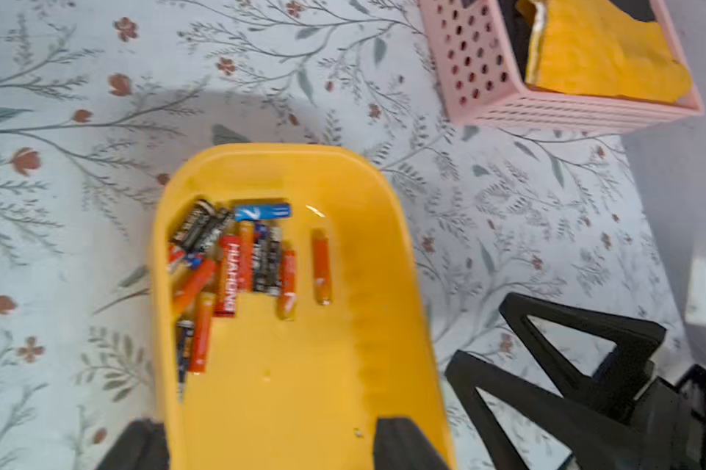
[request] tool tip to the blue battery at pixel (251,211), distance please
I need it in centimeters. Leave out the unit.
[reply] 23.0
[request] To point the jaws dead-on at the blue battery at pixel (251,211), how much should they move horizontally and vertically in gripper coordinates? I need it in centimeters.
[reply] 2.2 to the left and 8.4 down
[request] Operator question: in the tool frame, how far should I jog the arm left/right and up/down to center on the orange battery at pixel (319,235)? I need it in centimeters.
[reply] 2.5 to the right and 11.0 down
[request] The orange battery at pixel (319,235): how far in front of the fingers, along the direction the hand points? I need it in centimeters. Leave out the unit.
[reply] 22.6
